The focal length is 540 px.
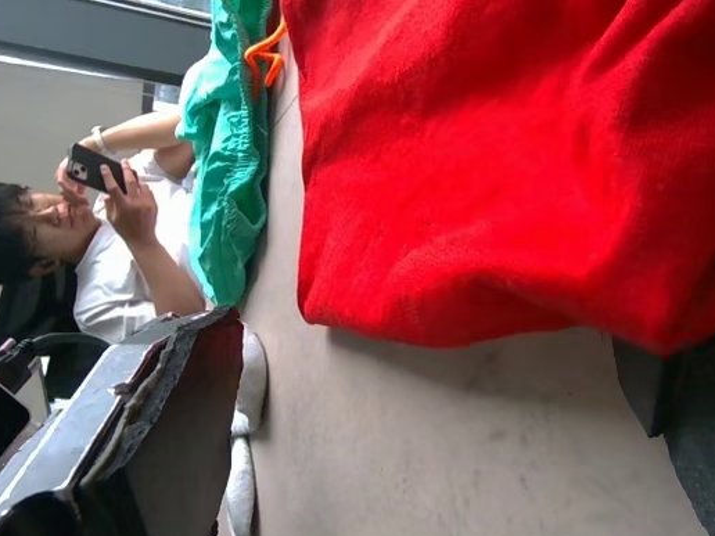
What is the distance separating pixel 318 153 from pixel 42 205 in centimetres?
104.8

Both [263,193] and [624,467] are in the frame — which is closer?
[624,467]

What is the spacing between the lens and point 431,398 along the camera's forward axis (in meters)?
0.156

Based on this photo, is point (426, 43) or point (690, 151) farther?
point (426, 43)

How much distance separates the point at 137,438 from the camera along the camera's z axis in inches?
2.44

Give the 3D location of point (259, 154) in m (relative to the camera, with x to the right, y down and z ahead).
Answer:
(-0.071, -0.082, 0.399)

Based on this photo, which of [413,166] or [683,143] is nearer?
[683,143]

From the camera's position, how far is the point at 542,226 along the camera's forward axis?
0.087m

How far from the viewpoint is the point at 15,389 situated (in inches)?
11.15

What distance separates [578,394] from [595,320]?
0.100ft

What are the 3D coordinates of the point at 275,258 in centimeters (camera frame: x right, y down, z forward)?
(-5.5, -0.6, 36.4)

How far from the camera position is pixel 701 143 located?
6.6cm

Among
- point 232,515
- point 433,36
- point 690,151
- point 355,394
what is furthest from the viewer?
point 232,515

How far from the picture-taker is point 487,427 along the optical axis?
0.423 feet

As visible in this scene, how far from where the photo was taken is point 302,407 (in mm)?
281

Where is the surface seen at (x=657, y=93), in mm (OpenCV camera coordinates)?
(39, -23, 69)

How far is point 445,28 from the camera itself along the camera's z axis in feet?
0.389

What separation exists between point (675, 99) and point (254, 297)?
0.372 meters

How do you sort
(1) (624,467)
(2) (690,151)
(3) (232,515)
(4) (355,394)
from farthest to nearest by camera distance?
1. (3) (232,515)
2. (4) (355,394)
3. (1) (624,467)
4. (2) (690,151)

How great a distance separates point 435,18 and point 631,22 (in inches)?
2.23

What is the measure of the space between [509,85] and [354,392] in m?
0.141

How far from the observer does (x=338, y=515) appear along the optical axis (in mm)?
224

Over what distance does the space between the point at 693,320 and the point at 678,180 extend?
0.019 metres
